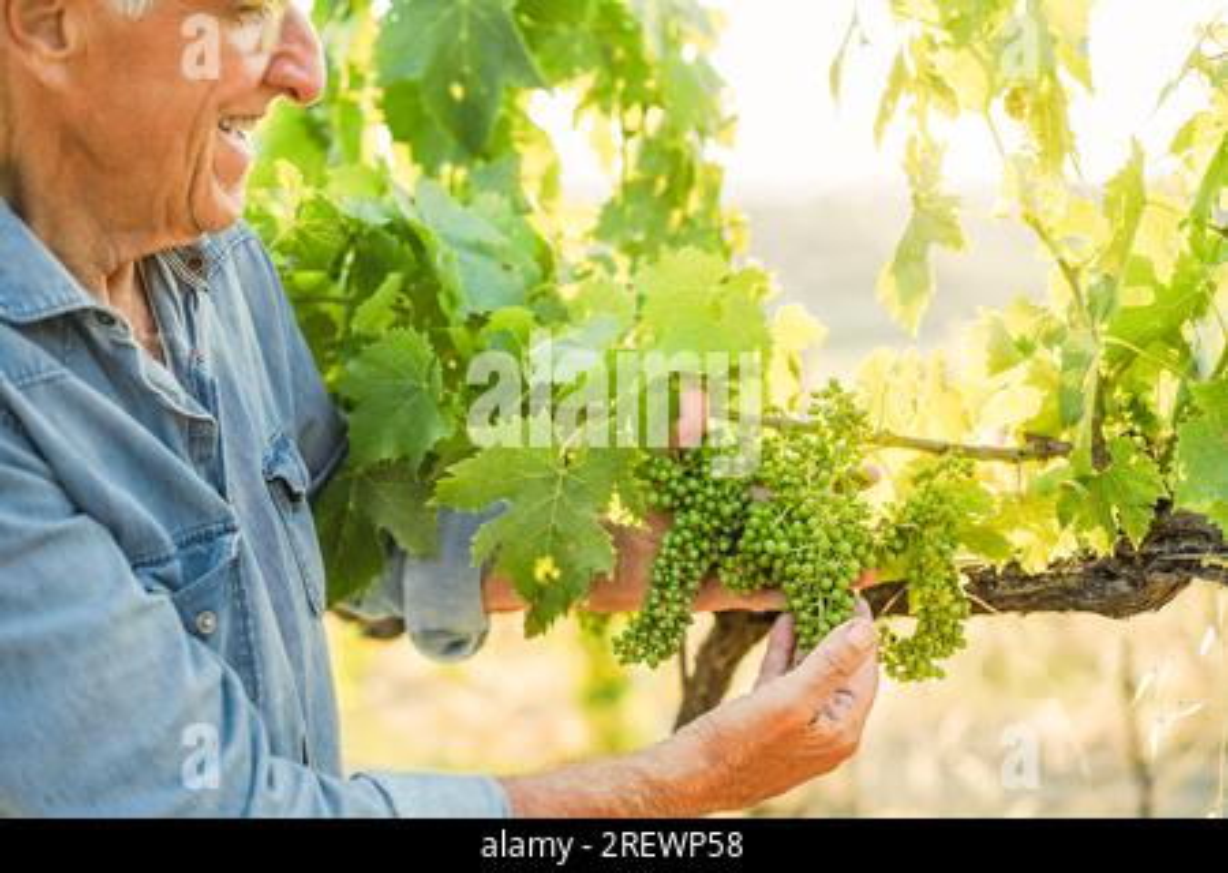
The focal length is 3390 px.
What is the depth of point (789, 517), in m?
1.922
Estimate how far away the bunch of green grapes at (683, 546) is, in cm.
194.4
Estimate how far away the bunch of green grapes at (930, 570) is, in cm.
193.9
